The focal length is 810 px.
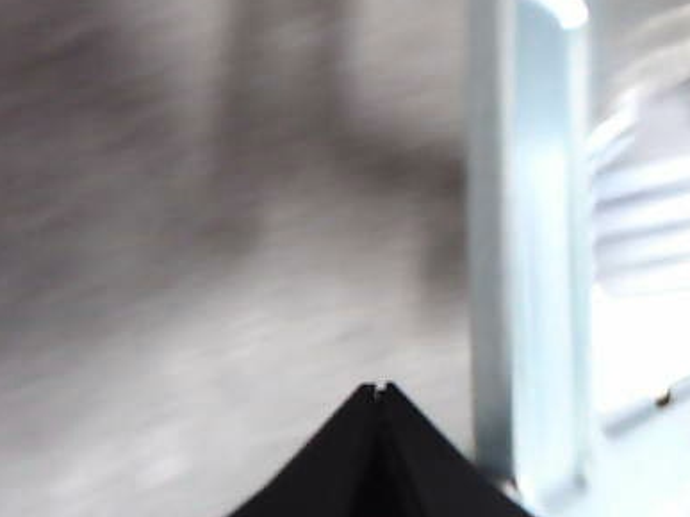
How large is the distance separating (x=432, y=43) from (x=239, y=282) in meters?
0.080

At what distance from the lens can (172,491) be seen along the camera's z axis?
0.509 feet

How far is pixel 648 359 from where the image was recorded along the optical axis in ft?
0.797

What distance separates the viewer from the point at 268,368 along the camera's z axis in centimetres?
17.0

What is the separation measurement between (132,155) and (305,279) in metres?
0.053

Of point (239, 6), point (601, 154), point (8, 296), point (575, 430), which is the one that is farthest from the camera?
point (601, 154)

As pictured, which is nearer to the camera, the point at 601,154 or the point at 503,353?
the point at 503,353

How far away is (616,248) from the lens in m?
0.241

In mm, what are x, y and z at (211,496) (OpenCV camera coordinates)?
(-27, 48, 164)

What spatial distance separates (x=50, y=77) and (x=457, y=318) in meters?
0.140

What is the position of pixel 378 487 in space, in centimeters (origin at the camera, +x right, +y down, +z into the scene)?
(0.5, 3.2, 11.2)

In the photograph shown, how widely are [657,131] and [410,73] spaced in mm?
102

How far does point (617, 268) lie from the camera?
0.791 feet

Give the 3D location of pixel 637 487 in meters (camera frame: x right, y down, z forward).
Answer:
(0.078, 0.061, 0.215)

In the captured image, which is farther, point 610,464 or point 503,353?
point 610,464

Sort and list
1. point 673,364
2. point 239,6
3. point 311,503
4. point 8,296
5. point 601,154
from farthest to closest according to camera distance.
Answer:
point 673,364, point 601,154, point 239,6, point 8,296, point 311,503

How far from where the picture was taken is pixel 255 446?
172 millimetres

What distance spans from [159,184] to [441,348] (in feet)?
0.366

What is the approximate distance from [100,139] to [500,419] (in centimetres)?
8.6

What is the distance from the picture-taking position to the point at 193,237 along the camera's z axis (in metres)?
0.148

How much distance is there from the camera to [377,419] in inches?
4.55

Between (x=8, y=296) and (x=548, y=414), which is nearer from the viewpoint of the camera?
(x=8, y=296)

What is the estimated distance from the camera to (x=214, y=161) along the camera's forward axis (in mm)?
148
